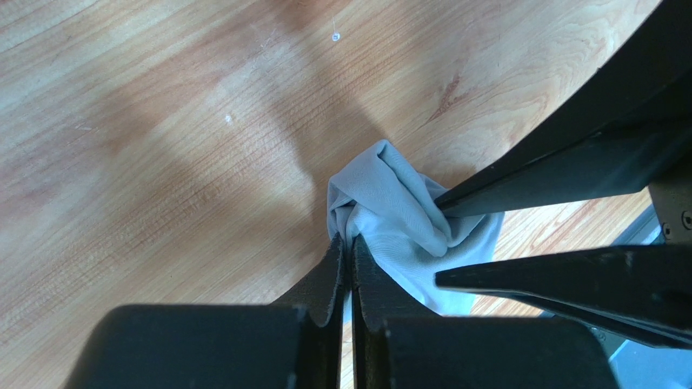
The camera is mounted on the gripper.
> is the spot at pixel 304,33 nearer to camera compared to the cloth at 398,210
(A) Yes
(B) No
A
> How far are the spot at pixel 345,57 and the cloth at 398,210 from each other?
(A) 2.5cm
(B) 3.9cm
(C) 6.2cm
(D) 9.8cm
C
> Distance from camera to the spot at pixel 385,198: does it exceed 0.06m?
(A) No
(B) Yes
B
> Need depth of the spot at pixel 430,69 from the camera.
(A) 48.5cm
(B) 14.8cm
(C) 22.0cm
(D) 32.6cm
B
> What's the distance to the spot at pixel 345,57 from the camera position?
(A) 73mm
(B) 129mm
B
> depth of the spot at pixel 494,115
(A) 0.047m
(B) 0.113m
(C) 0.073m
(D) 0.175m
D
